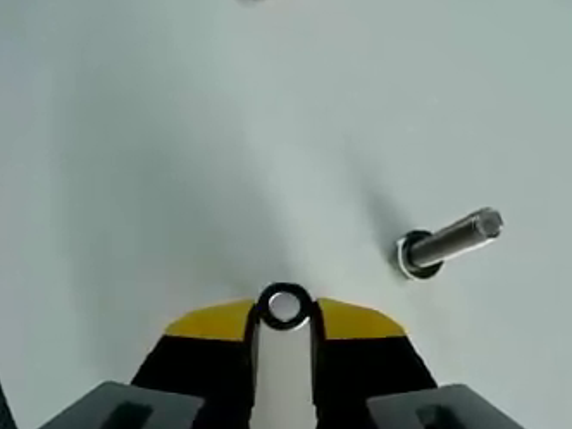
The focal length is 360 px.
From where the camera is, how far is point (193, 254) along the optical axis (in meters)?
0.141

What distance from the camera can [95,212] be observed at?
14.2 centimetres

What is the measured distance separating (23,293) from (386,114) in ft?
0.615

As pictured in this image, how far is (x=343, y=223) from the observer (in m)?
0.147

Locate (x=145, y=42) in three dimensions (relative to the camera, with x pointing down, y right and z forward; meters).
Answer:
(-0.089, -0.075, 0.167)

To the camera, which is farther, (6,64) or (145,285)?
(6,64)

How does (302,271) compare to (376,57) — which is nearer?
(302,271)

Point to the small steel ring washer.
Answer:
[286, 309]

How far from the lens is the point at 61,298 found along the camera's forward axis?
5.18 inches

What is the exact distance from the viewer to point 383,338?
8.8 centimetres

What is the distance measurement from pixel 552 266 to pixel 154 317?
182 millimetres

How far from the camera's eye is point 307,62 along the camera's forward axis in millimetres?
167

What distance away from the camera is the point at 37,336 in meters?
0.126

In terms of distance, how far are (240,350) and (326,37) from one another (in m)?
0.156

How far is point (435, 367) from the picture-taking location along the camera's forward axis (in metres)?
0.133

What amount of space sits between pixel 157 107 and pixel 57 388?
13.8 cm

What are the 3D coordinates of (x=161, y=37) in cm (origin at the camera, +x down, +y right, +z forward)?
(-9.2, -6.7, 16.8)

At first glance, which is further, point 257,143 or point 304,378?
point 257,143
